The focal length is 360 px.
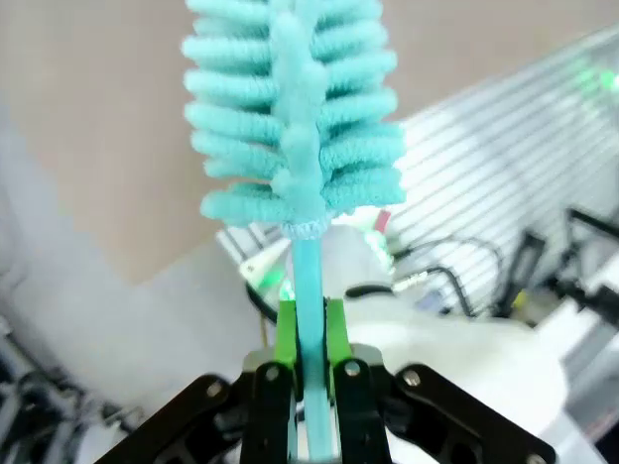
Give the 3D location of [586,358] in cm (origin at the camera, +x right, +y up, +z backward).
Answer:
(72.4, -32.4, -69.7)

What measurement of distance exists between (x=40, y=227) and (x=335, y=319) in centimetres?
143.7

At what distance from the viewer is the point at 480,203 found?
0.589 meters

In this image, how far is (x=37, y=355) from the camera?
4.173 feet

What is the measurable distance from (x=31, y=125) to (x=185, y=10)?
0.667 feet

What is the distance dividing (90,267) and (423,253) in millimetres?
1205

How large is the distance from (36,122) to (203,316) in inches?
45.61

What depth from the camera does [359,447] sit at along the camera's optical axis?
72mm

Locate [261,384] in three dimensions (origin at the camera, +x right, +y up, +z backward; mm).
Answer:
(-14, -44, -96)

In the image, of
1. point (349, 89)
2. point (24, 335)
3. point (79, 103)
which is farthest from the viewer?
point (24, 335)

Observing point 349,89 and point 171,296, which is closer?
point 349,89

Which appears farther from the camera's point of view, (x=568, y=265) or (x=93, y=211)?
(x=568, y=265)

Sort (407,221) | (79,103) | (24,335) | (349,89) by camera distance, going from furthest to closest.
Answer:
(24,335)
(407,221)
(79,103)
(349,89)

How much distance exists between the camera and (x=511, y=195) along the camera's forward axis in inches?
23.66

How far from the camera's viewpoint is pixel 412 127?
51.6cm

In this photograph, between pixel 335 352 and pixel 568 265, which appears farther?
pixel 568 265

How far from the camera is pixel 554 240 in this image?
661 millimetres

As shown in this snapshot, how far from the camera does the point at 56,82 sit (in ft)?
0.935

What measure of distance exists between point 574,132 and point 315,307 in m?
0.768

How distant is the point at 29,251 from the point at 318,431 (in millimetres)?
1515

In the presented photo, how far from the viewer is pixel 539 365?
22.0 centimetres

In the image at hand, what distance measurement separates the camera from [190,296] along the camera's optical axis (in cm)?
131.1

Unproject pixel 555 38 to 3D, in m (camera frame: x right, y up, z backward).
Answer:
(0.354, 0.288, -0.381)
